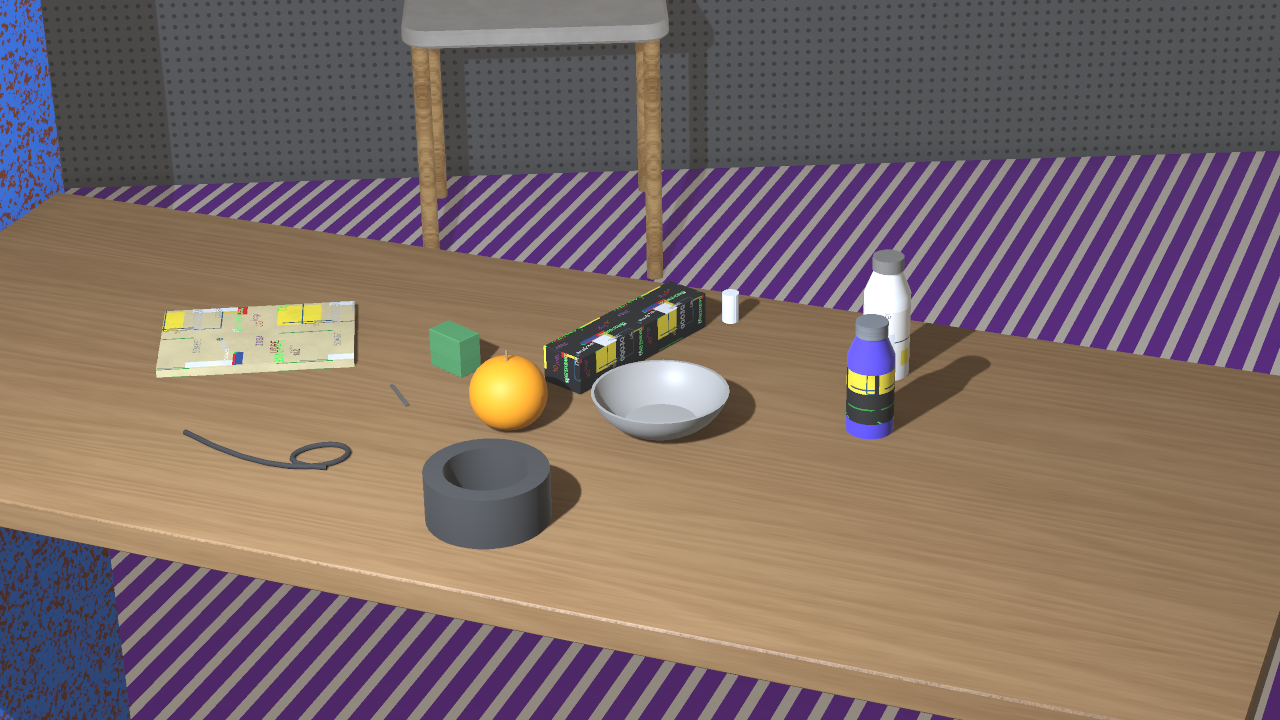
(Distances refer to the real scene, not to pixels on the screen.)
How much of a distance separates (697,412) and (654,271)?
204.4 cm

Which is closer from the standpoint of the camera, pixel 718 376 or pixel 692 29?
pixel 718 376

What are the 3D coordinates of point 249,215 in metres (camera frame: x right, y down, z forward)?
(-0.710, -0.263, 4.779)

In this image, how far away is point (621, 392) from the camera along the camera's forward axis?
2.479 m

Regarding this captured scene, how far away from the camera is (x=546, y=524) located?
2290 millimetres

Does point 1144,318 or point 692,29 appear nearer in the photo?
point 1144,318

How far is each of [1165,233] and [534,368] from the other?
96.20 inches

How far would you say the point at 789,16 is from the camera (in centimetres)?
481.0

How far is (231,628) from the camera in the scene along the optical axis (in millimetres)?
3541

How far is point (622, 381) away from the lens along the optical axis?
248.3 cm

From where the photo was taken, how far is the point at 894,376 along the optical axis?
94.93 inches

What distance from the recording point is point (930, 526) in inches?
89.82

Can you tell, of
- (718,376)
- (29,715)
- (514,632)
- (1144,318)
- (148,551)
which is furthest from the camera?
(1144,318)

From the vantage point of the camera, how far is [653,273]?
4499 mm

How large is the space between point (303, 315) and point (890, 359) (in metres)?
0.627

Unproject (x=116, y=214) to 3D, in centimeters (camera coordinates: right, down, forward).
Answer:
(-58.1, -16.1, 291.7)

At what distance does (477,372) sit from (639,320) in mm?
207
